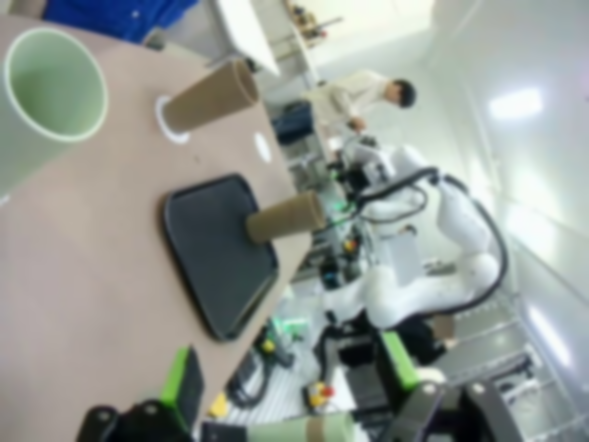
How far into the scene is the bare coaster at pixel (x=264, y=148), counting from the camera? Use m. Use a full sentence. Along the camera's viewing axis, the bare coaster at pixel (x=264, y=148) is 0.99 metres out.
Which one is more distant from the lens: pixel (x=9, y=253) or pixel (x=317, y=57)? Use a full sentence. Ranking pixel (x=9, y=253) and pixel (x=317, y=57) by depth, the farther comes out as pixel (x=317, y=57).
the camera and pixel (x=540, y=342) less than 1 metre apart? No
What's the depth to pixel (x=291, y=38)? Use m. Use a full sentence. The estimated depth of pixel (x=291, y=38) from the camera is 3.63 metres.
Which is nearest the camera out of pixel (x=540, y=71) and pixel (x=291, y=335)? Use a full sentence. Of pixel (x=540, y=71) and pixel (x=291, y=335), the shallower in depth is pixel (x=291, y=335).
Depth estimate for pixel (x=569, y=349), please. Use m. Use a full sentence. Measured from the camera, pixel (x=569, y=349) is 2.53 metres away.
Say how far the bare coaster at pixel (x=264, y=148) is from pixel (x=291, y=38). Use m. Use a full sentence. The Euclidean distance from the bare coaster at pixel (x=264, y=148) to pixel (x=291, y=38) measures 3.33 metres.
